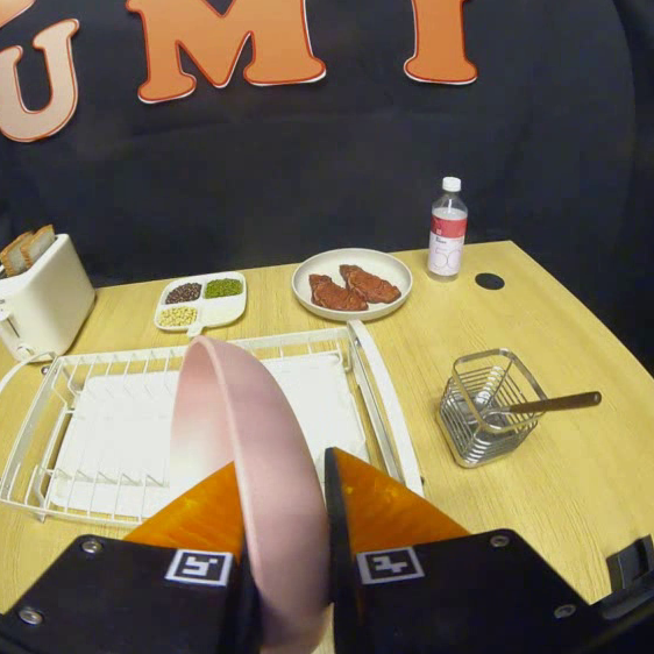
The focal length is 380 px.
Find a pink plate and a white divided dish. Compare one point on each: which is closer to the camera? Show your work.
Pink plate: pixel (247, 468), depth ~ 8.9 cm
White divided dish: pixel (200, 301), depth ~ 62.7 cm
Compare the depths: 8.9 < 62.7
Closer to the camera: pink plate
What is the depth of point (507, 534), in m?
0.061
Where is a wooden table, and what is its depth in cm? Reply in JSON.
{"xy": [584, 480], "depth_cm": 25.7}
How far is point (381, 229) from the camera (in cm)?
78.2
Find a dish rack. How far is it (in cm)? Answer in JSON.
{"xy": [119, 421], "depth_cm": 40.8}
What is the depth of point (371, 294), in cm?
59.6
